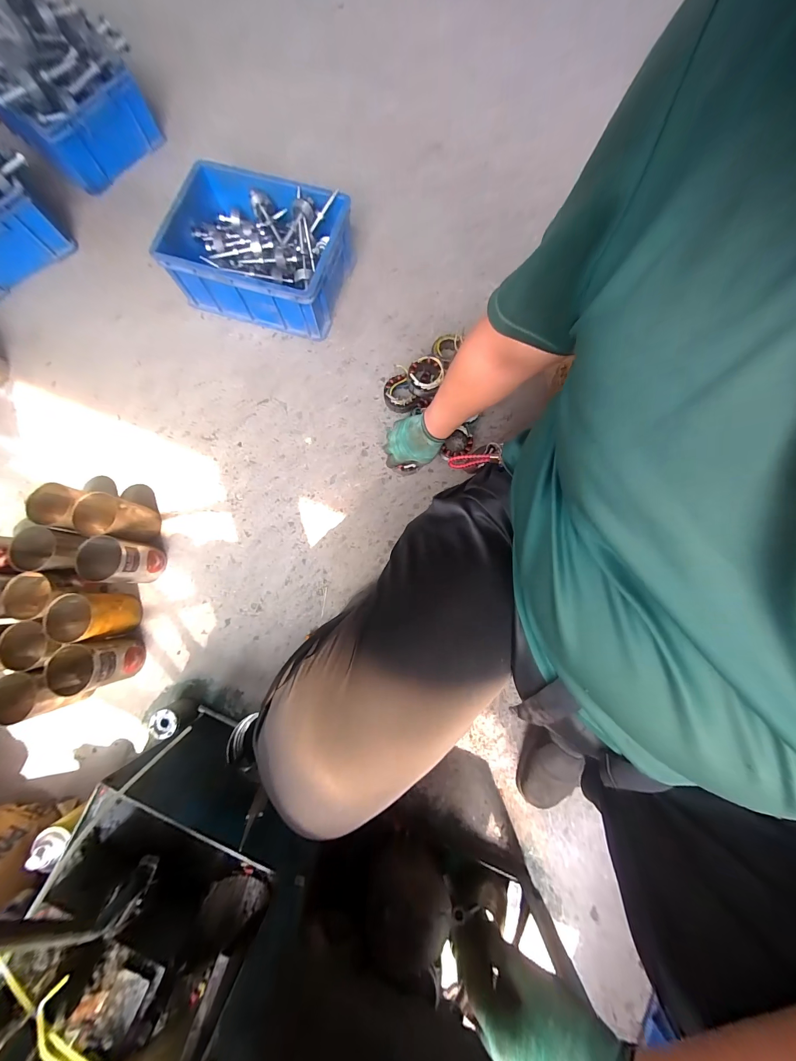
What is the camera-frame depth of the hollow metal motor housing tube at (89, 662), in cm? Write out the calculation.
Opposite edges: (44, 677), (146, 651)
Actual size across the line of sight ≈ 21.4 cm
Size in pixels = √((146 − 44)² + (677 − 651)²) = 105 px
Focal length ≈ 340 px
Depth = focal length × actual size / size in pixels = 340 × 21.4 / 105 = 69.3 cm
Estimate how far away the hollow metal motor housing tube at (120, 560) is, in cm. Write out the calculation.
Opposite edges: (74, 559), (167, 561)
Actual size across the line of sight ≈ 19.9 cm
Size in pixels = √((167 − 74)² + (561 − 559)²) = 93 px
Depth = focal length × actual size / size in pixels = 340 × 19.9 / 93 = 72.8 cm
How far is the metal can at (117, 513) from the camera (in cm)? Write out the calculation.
Opposite edges: (72, 511), (161, 521)
Actual size across the line of sight ≈ 19.7 cm
Size in pixels = √((161 − 72)² + (521 − 511)²) = 90 px
Depth = focal length × actual size / size in pixels = 340 × 19.7 / 90 = 74.4 cm
